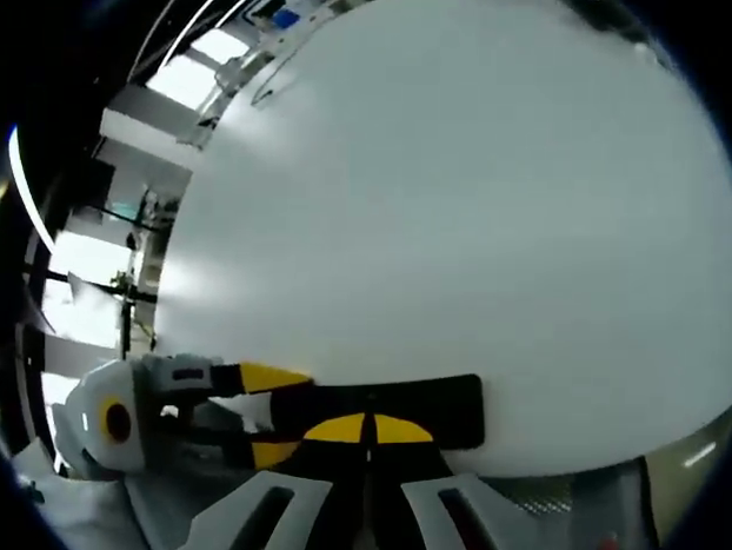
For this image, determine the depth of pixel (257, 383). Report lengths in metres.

0.134 metres.

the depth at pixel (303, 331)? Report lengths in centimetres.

18.0 centimetres.

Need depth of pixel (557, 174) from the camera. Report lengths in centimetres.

10.7 centimetres.

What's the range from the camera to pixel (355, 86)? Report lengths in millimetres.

240 millimetres.

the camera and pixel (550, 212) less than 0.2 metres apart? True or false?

True.

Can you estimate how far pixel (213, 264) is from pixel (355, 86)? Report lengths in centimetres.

30.3 centimetres.

